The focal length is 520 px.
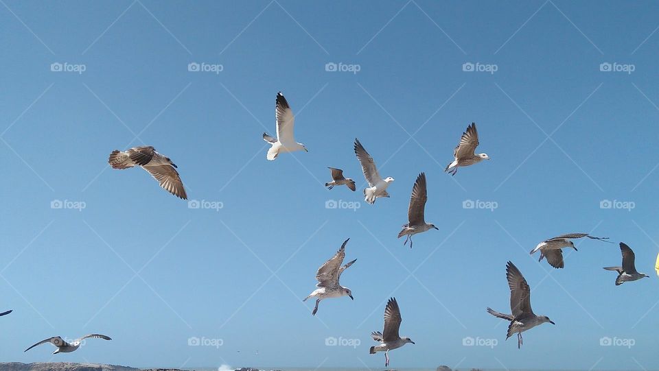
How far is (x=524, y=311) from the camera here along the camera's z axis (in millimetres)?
15672

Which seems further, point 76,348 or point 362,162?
point 362,162

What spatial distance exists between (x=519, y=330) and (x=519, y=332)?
74 millimetres

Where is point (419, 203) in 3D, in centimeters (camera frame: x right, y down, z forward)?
(316, 63, 1853)

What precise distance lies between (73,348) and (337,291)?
796cm

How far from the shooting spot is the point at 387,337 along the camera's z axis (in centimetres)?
1719

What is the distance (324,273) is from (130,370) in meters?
41.7

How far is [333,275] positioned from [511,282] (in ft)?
17.7

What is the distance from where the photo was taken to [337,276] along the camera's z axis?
55.5ft

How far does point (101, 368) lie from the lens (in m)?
58.7

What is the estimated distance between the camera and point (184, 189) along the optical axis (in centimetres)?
1706

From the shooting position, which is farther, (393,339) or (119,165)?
(393,339)

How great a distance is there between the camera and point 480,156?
18000 millimetres

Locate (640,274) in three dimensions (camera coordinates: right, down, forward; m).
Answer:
(11.45, 3.28, 19.30)

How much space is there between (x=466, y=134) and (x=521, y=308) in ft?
19.3

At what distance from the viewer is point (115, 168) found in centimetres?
1422

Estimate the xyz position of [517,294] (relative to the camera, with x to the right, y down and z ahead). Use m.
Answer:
(5.56, 3.22, 15.48)

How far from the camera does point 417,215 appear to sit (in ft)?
61.4

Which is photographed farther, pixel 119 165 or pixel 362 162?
pixel 362 162

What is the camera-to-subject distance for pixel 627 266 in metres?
19.4

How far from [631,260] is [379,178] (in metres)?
9.80
